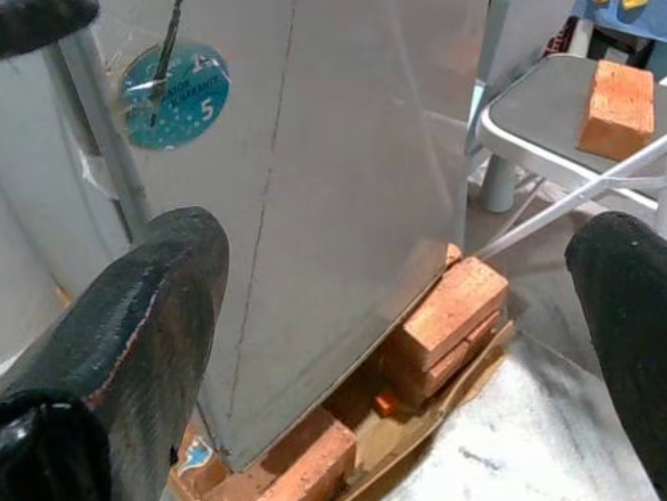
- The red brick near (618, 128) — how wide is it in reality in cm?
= 9.4
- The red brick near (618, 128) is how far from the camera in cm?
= 76.5
